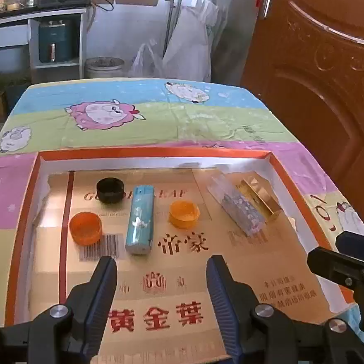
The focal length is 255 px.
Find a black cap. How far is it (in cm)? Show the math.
Pixel: (110, 190)
Edges: (96, 191), (124, 191)
Span in the image = 124 - 96 = 28 px
Actual span: about 3.0 cm
Depth = focal length * actual span / span in the image = 255 * 3.0 / 28 = 27.3 cm
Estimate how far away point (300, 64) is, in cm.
65.8
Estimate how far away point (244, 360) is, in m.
0.064
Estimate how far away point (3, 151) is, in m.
0.306
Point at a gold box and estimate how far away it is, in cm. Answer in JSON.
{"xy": [261, 197], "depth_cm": 27.8}
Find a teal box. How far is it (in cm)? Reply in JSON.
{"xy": [140, 219], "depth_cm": 23.4}
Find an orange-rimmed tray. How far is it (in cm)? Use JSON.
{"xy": [23, 226], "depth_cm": 20.2}
